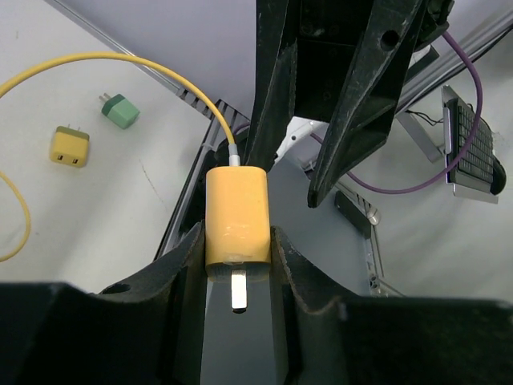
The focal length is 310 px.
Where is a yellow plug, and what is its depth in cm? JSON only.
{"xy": [237, 230], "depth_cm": 12.0}
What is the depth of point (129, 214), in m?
0.45
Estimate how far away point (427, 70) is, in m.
0.60
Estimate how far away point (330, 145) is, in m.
0.14
